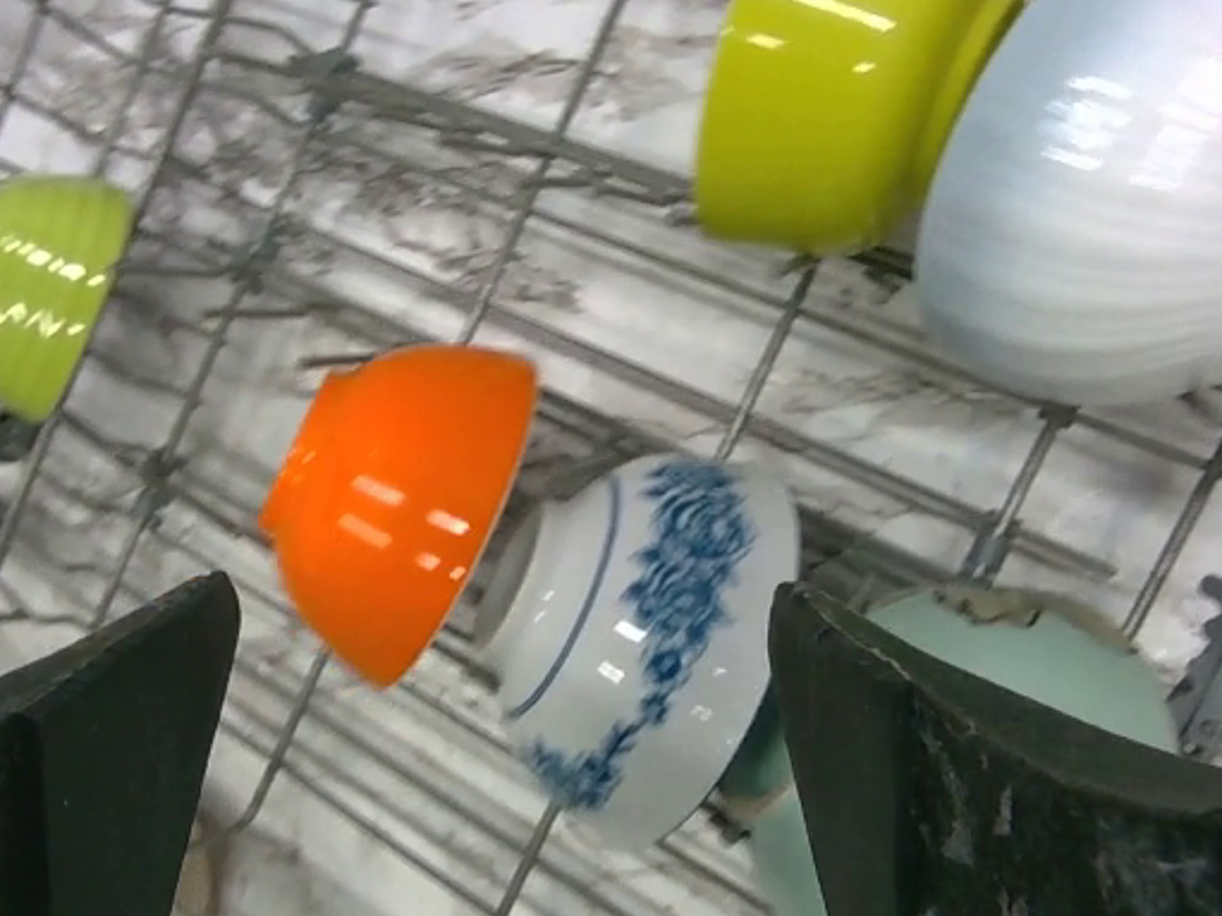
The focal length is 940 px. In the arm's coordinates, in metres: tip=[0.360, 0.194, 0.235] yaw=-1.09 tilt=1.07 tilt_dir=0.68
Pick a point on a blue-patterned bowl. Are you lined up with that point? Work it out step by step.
Blue-patterned bowl: at (646, 644)
Spot straight below the gripper: (632, 615)
Gap right in the picture ≈ 0.003 m
Gap up in the picture ≈ -0.007 m
Picture right, in the arm's axes = (cos(yaw), sin(yaw)) = (cos(-1.09), sin(-1.09)) = (0.462, -0.887)
Picture up, in the arm's axes = (-sin(yaw), cos(yaw)) = (0.887, 0.462)
Move = gap right × picture right + gap up × picture up = 0.003 × (0.462, -0.887) + (-0.007) × (0.887, 0.462) = (-0.005, -0.006) m
Target = tip + move = (0.360, 0.194) + (-0.005, -0.006) = (0.355, 0.188) m
Length of the move = √((-0.005)² + (-0.006)²) = 0.008 m
Lined up (within 0.02 m)? 0.008 < 0.02, so yes
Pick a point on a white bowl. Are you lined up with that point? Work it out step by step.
White bowl: at (1137, 168)
Spot straight below the gripper: (632, 615)
Gap right in the picture ≈ 0.110 m
Gap up in the picture ≈ 0.081 m
Picture right, in the arm's axes = (cos(yaw), sin(yaw)) = (cos(-1.09), sin(-1.09)) = (0.462, -0.887)
Picture up, in the arm's axes = (-sin(yaw), cos(yaw)) = (0.887, 0.462)
Move = gap right × picture right + gap up × picture up = 0.110 × (0.462, -0.887) + 0.081 × (0.887, 0.462) = (0.123, -0.060) m
Target = tip + move = (0.360, 0.194) + (0.123, -0.060) = (0.483, 0.134) m
Length of the move = √(0.123² + (-0.060)²) = 0.137 m
Lined up (within 0.02 m)? 0.137 ≥ 0.02, so no
